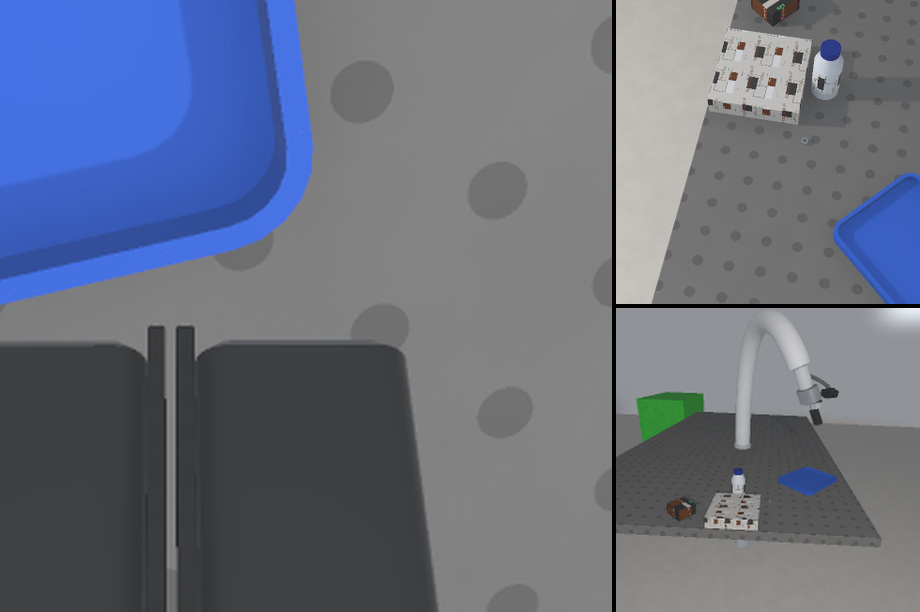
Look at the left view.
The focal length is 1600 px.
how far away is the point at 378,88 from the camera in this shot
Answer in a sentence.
From where the picture was taken, the point at 378,88 is about 359 mm away.
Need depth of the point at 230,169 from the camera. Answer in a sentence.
By my estimate, the point at 230,169 is 355 mm from the camera.
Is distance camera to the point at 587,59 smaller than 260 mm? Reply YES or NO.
NO
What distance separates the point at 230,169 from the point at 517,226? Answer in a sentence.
The distance from the point at 230,169 to the point at 517,226 is 74 mm.
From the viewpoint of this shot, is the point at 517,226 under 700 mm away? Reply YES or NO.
YES
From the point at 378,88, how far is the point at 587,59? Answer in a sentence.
In the real scene, the point at 378,88 and the point at 587,59 are separated by 50 mm, point to point.
